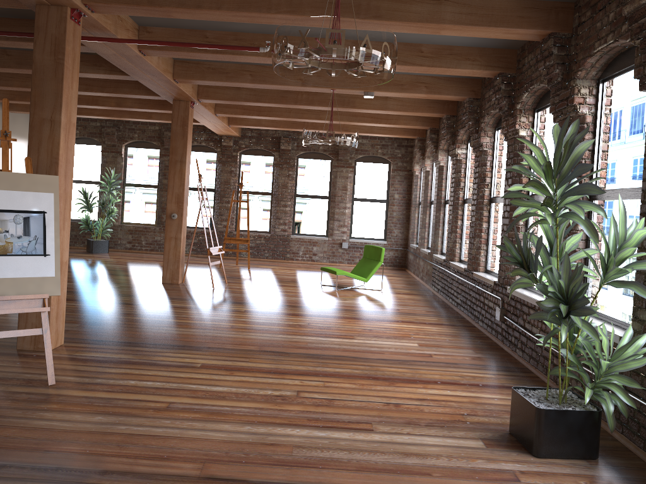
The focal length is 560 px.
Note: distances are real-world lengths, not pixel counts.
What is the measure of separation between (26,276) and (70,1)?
2397 millimetres

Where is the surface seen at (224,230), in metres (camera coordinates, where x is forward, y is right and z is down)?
(14.23, -2.51, 0.38)

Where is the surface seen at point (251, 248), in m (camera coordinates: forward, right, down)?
(14.22, -1.82, 0.83)

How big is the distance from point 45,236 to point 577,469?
401 centimetres

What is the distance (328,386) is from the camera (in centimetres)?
453

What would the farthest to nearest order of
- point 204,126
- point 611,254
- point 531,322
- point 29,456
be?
point 204,126, point 531,322, point 611,254, point 29,456

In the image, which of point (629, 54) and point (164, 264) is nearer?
point (629, 54)

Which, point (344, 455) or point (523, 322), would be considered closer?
point (344, 455)

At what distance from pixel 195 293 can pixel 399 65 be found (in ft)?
15.1

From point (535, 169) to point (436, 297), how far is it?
262 inches

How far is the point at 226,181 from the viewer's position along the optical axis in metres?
14.2

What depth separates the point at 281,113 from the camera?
10.8 meters

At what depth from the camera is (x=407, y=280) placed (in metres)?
12.0

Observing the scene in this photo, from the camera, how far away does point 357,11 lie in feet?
16.2

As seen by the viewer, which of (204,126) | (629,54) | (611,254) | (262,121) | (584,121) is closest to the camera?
(611,254)

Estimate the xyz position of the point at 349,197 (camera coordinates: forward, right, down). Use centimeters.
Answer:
(1422, 67, -47)

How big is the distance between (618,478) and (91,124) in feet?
45.5

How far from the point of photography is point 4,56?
7883 mm

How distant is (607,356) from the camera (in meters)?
3.43

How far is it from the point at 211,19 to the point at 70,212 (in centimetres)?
223

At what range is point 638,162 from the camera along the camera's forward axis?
4.16 m

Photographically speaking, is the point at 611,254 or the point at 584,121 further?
the point at 584,121

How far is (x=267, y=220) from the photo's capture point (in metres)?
14.4
